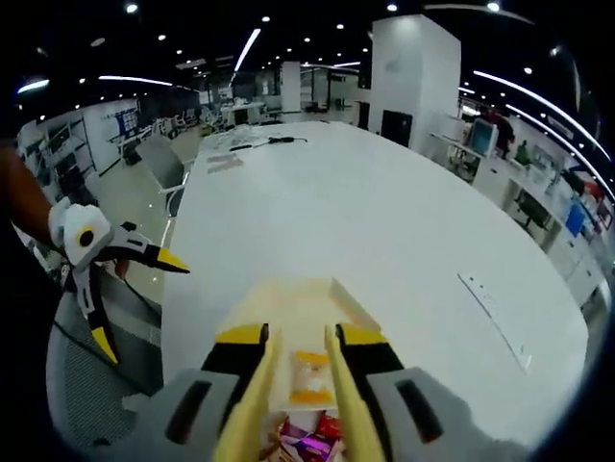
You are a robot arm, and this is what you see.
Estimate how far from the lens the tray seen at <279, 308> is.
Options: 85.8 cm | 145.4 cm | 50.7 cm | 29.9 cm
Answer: 29.9 cm
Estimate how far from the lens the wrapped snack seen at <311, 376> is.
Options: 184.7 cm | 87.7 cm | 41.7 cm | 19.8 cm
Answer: 19.8 cm
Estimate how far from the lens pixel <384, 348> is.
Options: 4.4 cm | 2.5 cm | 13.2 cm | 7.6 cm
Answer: 7.6 cm
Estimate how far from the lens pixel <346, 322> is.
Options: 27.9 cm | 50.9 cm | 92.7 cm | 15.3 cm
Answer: 27.9 cm
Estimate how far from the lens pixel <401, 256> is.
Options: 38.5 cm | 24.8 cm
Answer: 38.5 cm
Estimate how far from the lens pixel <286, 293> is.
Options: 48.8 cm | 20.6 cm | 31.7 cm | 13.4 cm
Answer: 31.7 cm
